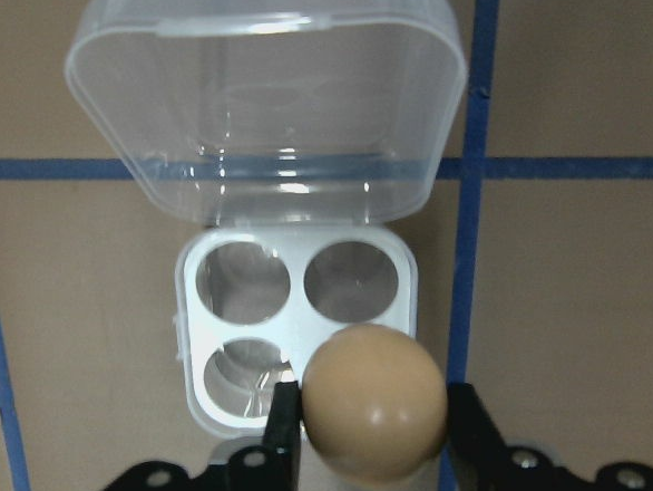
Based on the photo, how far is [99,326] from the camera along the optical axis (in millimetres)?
257

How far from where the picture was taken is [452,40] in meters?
0.216

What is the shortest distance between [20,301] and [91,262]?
4.4 centimetres

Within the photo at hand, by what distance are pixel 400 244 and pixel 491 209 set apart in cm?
5.6

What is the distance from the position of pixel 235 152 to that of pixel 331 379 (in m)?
0.122

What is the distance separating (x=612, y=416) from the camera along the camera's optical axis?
0.863 feet

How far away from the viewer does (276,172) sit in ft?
0.750

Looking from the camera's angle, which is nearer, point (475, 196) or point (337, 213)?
point (337, 213)

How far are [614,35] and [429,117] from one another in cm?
8.2

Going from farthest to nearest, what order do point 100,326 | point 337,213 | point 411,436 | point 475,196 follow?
point 100,326 > point 475,196 > point 337,213 > point 411,436

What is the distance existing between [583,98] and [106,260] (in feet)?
0.749

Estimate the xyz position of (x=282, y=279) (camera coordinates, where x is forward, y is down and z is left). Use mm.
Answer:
(235, 16, 20)

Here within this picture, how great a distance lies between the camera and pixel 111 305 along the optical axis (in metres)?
0.253

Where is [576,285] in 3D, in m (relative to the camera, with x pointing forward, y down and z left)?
(0.244, 0.019, -0.118)

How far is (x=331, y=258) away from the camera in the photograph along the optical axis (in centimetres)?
22.7

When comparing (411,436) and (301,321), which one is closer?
(411,436)

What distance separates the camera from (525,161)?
22.9cm

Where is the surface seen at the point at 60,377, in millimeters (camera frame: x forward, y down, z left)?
(265, 68, 137)

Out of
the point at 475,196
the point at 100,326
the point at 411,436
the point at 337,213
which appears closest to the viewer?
the point at 411,436

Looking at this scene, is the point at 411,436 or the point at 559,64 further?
the point at 559,64

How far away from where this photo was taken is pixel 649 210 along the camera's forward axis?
0.234 meters

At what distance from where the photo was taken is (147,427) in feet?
0.892

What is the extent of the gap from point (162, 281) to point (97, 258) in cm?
3.2
